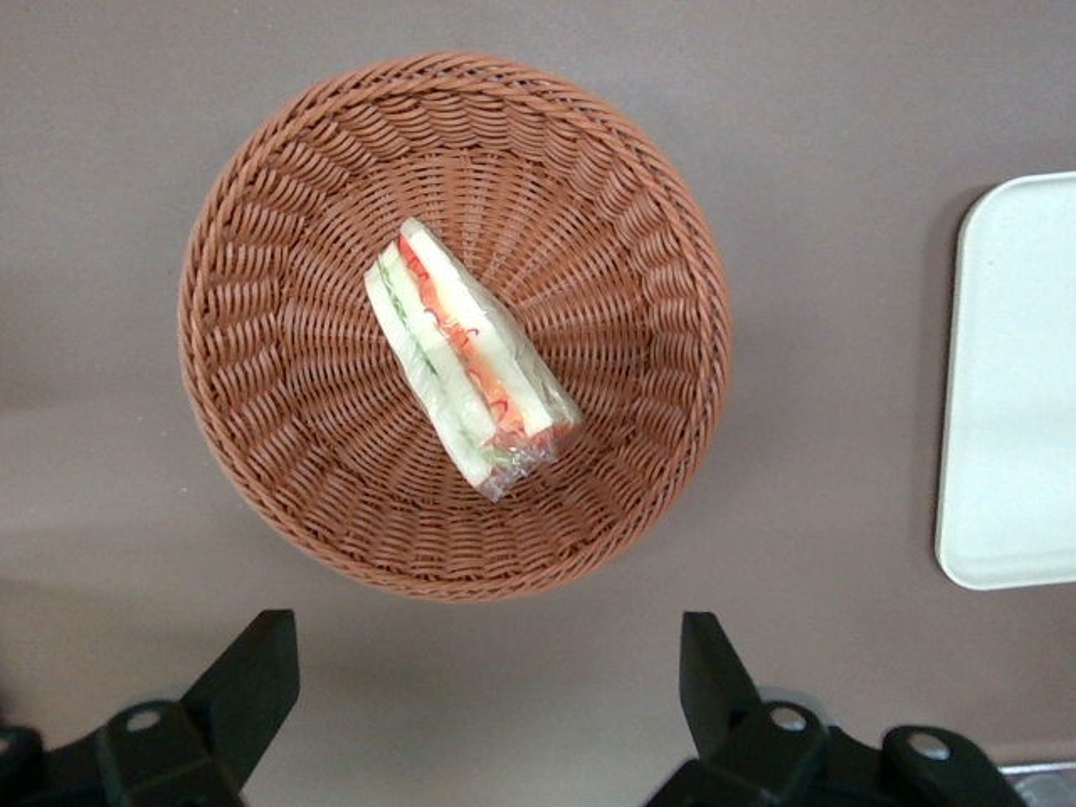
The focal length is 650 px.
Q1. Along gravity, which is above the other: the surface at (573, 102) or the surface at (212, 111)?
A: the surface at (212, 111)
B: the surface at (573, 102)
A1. B: the surface at (573, 102)

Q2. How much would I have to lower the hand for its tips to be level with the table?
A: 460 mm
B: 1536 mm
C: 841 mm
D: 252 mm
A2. D: 252 mm

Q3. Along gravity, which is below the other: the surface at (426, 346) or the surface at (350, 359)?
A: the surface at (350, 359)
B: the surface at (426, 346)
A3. A: the surface at (350, 359)

